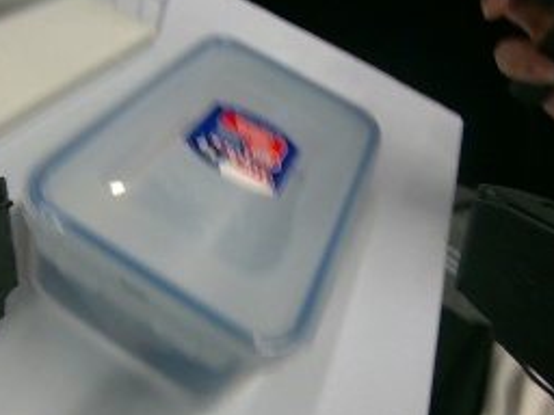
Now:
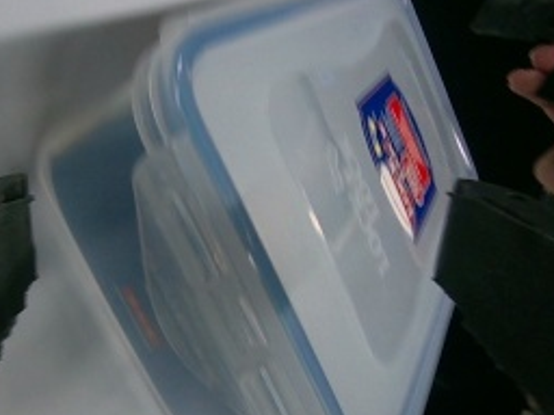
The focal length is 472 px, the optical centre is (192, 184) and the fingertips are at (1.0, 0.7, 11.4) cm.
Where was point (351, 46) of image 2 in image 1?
[177, 105]
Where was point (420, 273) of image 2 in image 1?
[290, 213]
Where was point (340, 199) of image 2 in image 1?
[187, 207]
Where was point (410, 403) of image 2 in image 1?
[318, 288]
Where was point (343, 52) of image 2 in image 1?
[169, 114]
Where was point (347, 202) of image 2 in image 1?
[193, 206]
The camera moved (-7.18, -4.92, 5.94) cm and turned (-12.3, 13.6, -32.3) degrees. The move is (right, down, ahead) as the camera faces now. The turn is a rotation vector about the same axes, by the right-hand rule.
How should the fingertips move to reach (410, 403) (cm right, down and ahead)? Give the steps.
In image 1: (318, 288)
Lens distortion: small
Corrected for the turn = (318, 288) rotated by (12.3, -13.6, 32.3) degrees = (163, 207)
Shift in x = 163 - 410 = -247 px
Pixels from centre = 163 - 192 = -29 px
Depth = (focal length * move right - pixels from centre * move ahead) / shift = (472 * (-7.18) - (-29) * 5.94) / (-247) = (-3388.96 - (-172.26)) / (-247) = -3216.7 / (-247) = 13.0 cm
Right of the camera = (x - centre x) * depth / focal length = (410 - 192) * 13.0 / 472 = 6.0 cm
Down from the camera = (y - centre y) * depth / focal length = (403 - 184) * 13.0 / 472 = 6.0 cm
From the fingertips = (right, down, depth) - fingertips = (6.0, 6.0, 13.0) - (1.0, 0.7, 11.4) = (5.0, 5.3, 1.6) cm
Between the fingers? no
